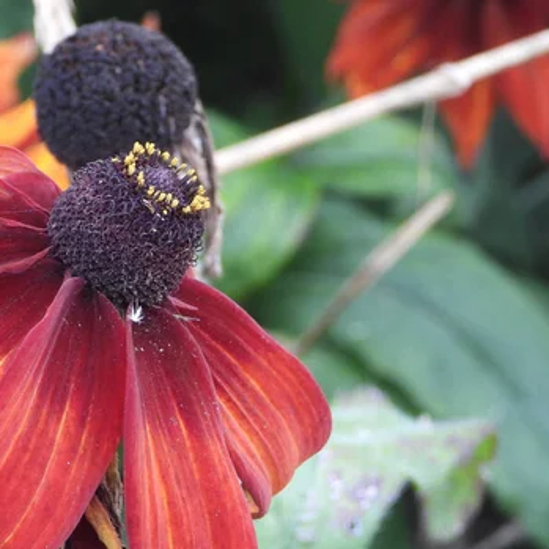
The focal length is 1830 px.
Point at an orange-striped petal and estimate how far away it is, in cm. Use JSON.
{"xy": [181, 483], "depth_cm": 20.5}
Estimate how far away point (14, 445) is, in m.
0.201
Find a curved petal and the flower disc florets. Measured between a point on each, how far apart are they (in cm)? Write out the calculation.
Curved petal: at (35, 449), depth: about 20.2 cm
Flower disc florets: at (131, 225), depth: about 21.6 cm
Difference across the image: about 2.8 cm
Depth difference = 21.6 - 20.2 = 1.4 cm
Total distance = sqrt(difference across the image^2 + depth difference^2) = sqrt(2.8^2 + 1.4^2) = 3.1 cm
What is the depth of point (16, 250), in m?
0.222
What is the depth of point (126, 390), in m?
0.207
